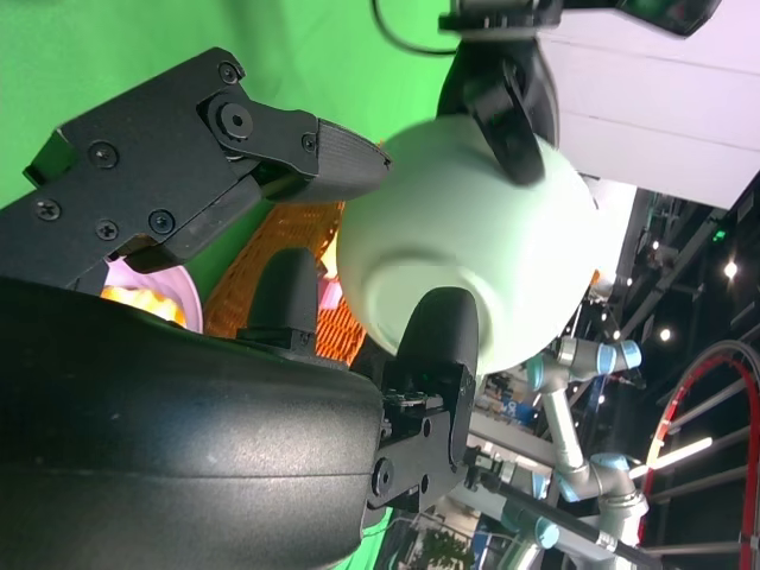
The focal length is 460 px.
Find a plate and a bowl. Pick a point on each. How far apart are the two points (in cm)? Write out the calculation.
Plate: at (181, 285), depth ≈ 36.0 cm
Bowl: at (475, 255), depth ≈ 27.4 cm
Difference across the image ≈ 21.5 cm
Depth difference = 36.0 - 27.4 = 8.6 cm
Straight-line distance = √(difference across the image² + depth difference²) = √(21.5² + 8.6²) = 23.2 cm
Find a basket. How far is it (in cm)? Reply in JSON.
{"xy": [276, 230], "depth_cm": 46.3}
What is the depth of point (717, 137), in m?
1.986
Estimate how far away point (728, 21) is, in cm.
160.5
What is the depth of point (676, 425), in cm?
481.5
